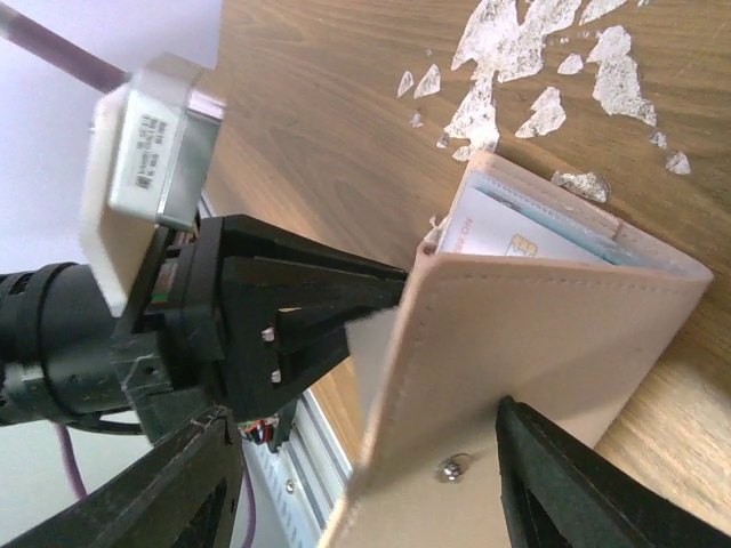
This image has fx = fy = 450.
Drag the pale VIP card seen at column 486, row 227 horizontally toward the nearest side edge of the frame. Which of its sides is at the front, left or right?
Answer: Right.
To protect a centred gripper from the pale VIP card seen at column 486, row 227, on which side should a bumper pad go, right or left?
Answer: Right.
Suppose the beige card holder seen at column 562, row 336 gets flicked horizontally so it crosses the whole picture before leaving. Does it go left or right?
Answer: Left.
